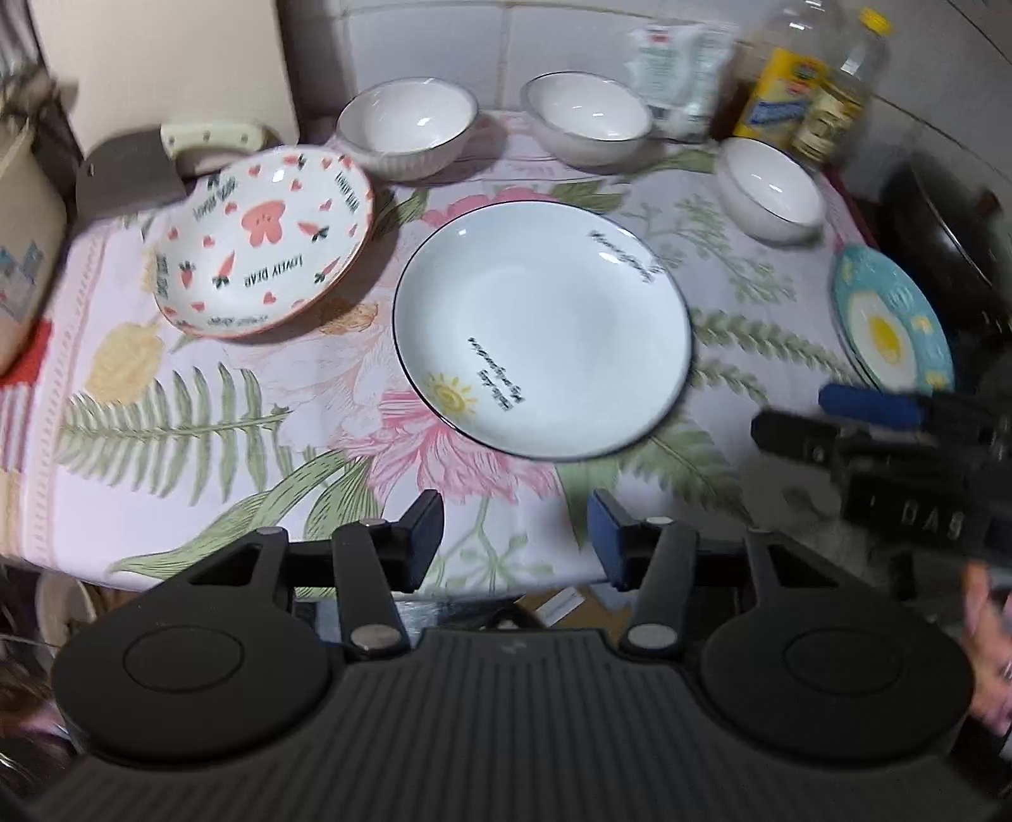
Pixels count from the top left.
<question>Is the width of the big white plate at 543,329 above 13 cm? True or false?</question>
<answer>true</answer>
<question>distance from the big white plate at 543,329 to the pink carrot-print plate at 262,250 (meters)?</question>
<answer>around 0.238 m</answer>
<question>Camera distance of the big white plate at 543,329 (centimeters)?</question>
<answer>around 32.2 cm</answer>
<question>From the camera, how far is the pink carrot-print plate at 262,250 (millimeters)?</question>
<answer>around 338 mm</answer>
